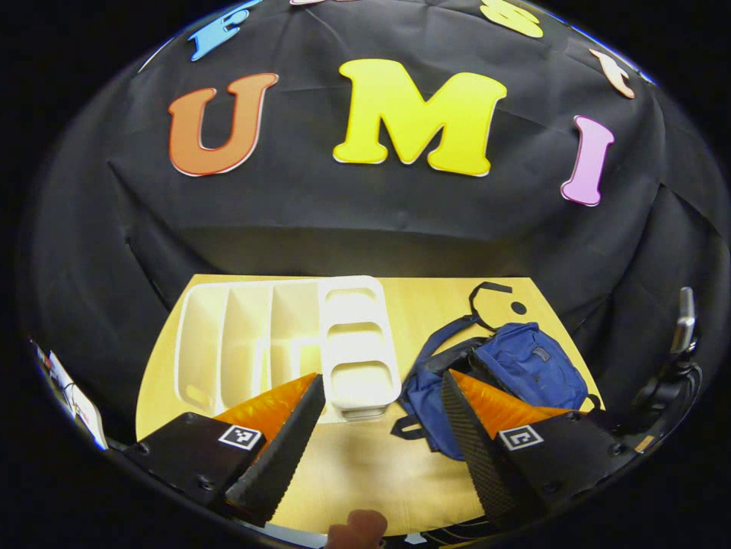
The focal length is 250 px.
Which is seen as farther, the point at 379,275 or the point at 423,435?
the point at 379,275

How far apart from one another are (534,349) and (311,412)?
1.557ft

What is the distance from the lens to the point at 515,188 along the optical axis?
45.1cm

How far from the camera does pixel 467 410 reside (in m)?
0.085

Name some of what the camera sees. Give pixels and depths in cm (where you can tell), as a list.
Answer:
- blue schoolbag (508, 374)
- white bookshelf (287, 343): 45.8 cm
- table (371, 473)

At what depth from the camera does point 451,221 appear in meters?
0.539

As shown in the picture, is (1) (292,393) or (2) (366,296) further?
(2) (366,296)

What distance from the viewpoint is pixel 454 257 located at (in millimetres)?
611

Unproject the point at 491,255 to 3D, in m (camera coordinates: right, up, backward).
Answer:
(0.343, 0.062, -0.594)

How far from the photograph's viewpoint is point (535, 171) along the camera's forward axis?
40.8cm

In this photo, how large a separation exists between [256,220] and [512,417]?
606mm

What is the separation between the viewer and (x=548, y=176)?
403mm

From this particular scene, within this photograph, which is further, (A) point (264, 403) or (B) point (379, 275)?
(B) point (379, 275)

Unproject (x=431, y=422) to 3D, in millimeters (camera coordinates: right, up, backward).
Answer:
(103, -276, -318)

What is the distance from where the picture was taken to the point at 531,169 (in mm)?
411

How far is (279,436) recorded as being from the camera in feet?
0.211

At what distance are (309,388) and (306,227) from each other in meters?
0.493

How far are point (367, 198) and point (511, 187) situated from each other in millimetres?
338
